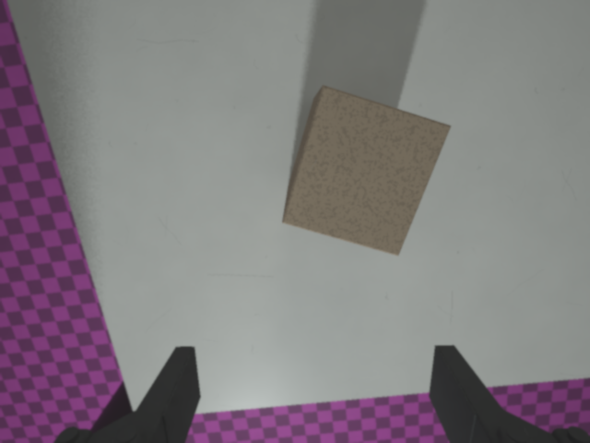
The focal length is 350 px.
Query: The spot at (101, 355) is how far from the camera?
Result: 107.2 centimeters.
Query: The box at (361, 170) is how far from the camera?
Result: 15.7 centimeters.
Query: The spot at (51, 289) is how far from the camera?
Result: 101.1 centimeters.
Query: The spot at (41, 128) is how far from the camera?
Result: 88.6 centimeters.
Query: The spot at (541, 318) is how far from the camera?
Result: 28.6 centimeters.
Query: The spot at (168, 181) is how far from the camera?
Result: 25.7 centimeters.
